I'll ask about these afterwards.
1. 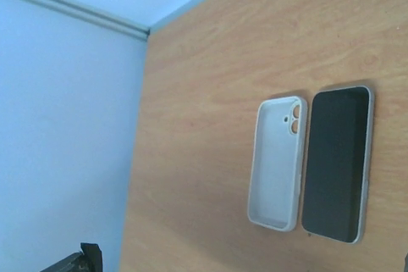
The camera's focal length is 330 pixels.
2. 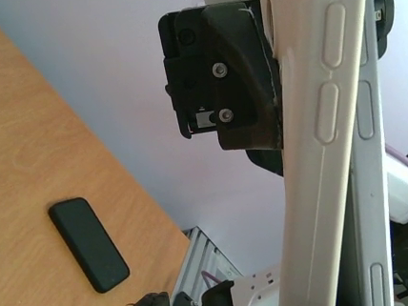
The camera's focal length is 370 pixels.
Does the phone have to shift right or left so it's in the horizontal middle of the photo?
Right
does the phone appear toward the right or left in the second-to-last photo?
Right
